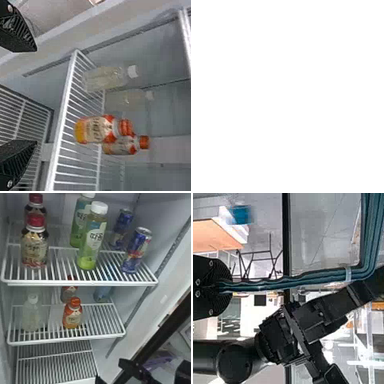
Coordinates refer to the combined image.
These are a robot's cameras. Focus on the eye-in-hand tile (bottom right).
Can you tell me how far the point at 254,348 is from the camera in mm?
341

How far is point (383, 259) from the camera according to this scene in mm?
1140

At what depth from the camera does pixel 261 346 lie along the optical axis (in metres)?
0.33

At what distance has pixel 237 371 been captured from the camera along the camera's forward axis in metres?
0.32

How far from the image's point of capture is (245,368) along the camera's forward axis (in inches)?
12.82

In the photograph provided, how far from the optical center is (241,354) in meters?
0.33
